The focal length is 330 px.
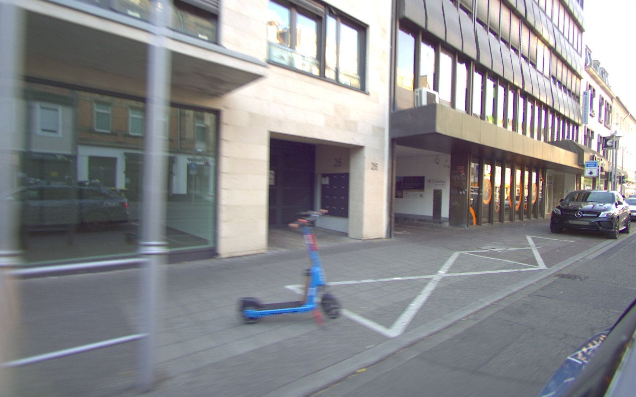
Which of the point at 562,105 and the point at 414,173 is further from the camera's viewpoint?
the point at 562,105

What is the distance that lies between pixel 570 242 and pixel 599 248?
35.8 inches

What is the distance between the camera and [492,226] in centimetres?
1343

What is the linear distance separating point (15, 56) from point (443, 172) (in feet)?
46.9

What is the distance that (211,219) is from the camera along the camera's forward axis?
652 centimetres

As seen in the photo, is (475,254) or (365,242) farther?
(365,242)

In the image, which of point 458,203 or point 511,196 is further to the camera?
point 511,196

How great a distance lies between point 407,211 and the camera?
15534 mm

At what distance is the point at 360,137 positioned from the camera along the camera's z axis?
9.06 m

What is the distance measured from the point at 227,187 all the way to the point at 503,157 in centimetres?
1424

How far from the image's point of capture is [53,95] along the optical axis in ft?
21.5

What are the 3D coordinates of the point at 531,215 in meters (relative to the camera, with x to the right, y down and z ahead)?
(12.21, 1.11, 18.40)

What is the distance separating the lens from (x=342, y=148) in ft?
34.8

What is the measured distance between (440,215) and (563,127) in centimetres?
1414

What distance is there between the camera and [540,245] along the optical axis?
9426mm

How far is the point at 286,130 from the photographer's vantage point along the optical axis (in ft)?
24.5

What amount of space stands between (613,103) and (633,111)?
36.0ft

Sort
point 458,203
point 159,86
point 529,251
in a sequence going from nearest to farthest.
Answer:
1. point 159,86
2. point 529,251
3. point 458,203

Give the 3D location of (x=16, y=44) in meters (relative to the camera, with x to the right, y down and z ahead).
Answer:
(-1.73, -0.84, 1.92)

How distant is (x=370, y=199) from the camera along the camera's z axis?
9451mm

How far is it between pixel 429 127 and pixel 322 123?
3020 millimetres

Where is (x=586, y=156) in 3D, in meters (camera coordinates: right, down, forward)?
(15.57, -2.11, 18.74)

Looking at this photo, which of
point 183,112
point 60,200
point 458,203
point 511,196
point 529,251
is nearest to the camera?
point 183,112
